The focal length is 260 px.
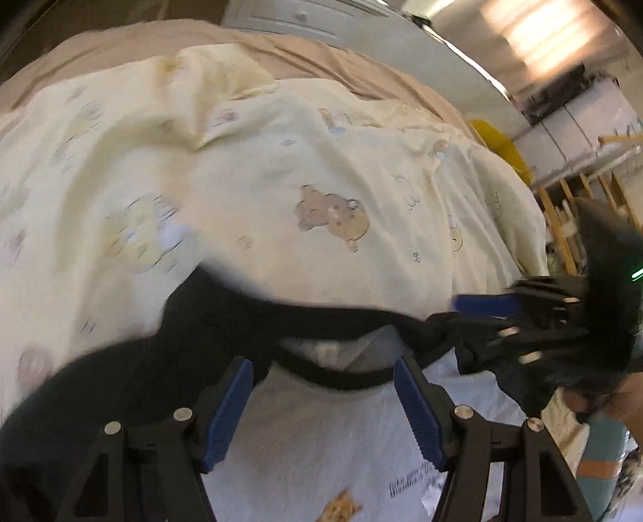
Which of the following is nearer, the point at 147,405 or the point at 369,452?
the point at 147,405

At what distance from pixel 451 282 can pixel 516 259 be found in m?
0.200

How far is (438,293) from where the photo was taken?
0.260 metres

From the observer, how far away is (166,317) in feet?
0.421

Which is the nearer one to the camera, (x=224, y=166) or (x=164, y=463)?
(x=164, y=463)

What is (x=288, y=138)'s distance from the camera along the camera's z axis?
0.759 feet

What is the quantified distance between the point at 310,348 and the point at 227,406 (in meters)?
0.103

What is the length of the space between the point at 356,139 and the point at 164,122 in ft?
0.662

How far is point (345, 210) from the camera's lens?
23.7cm

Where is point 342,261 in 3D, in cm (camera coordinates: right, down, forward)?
(1.7, 0.1, 21.6)

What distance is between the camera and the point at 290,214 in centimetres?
21.0

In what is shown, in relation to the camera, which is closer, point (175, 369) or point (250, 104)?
point (175, 369)

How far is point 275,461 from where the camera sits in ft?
0.462

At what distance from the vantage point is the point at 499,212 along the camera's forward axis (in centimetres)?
35.6

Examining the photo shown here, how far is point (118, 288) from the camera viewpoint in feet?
0.431

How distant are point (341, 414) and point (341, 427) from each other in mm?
11

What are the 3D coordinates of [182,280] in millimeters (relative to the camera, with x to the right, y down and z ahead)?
(-90, 11, 154)

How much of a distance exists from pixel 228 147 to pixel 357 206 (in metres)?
0.130

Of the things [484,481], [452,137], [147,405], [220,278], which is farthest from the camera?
[452,137]

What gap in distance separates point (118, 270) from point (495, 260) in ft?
1.453

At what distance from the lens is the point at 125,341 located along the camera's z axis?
12.0 cm

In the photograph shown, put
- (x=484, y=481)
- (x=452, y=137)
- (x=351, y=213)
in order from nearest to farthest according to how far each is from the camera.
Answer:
(x=484, y=481), (x=351, y=213), (x=452, y=137)

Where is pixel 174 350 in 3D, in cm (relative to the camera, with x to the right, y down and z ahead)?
(-8.1, 4.7, 12.2)
